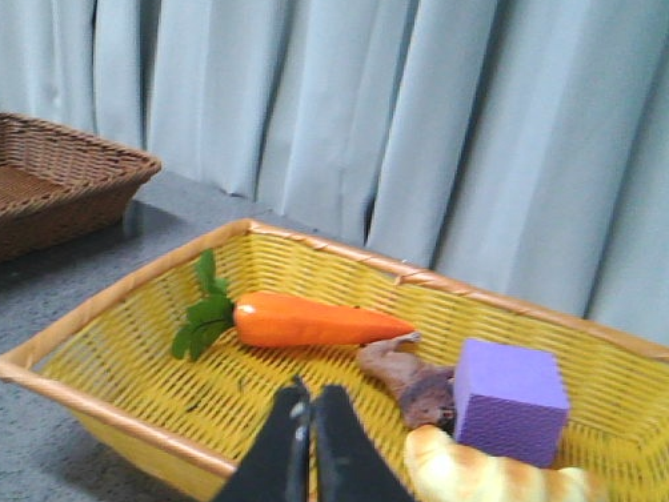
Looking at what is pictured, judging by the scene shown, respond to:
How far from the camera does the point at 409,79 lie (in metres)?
0.658

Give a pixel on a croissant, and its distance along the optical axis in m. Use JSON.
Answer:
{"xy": [488, 482], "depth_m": 0.355}

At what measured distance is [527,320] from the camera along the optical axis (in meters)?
0.497

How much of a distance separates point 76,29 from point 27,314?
0.505 metres

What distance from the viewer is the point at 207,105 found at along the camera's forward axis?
0.790 metres

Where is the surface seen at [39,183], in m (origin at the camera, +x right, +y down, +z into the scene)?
(-0.324, -0.075, 0.710)

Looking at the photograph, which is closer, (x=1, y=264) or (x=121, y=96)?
(x=1, y=264)

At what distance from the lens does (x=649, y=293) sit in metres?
0.642

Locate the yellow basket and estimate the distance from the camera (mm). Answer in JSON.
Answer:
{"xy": [119, 296], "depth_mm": 419}

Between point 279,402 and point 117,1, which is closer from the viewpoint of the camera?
point 279,402

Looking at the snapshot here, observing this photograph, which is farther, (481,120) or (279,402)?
(481,120)

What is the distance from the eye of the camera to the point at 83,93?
2.913ft

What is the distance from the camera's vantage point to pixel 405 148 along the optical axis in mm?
683

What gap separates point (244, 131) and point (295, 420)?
71.9 centimetres

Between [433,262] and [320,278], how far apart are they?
225 mm

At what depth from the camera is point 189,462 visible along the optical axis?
0.977ft

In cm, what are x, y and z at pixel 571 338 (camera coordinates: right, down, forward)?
(17.3, 6.4, 48.6)

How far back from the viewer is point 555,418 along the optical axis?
1.298 feet

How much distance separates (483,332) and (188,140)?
0.489m
